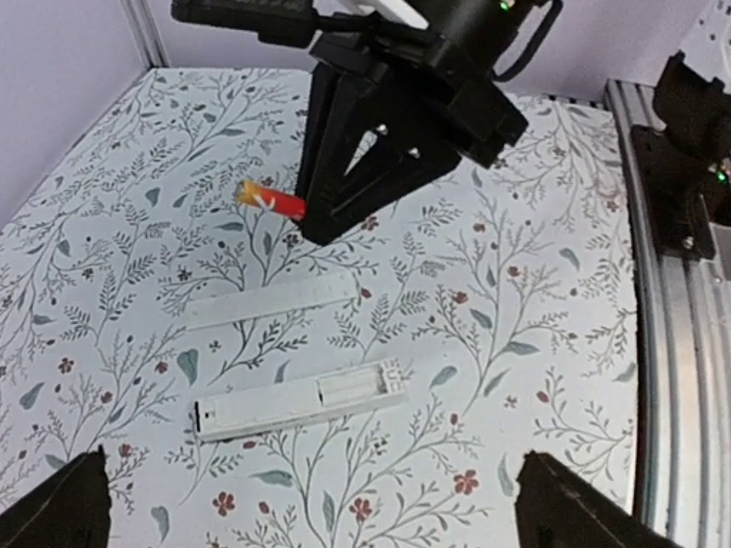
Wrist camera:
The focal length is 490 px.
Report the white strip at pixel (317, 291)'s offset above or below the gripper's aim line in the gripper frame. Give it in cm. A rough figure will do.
Down: 13 centimetres.
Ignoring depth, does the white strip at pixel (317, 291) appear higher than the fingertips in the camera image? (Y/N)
Y.
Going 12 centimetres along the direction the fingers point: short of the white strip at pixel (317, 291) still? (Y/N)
Y.
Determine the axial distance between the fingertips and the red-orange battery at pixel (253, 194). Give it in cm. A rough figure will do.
13 centimetres.
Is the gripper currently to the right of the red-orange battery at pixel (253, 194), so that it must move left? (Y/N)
Y.
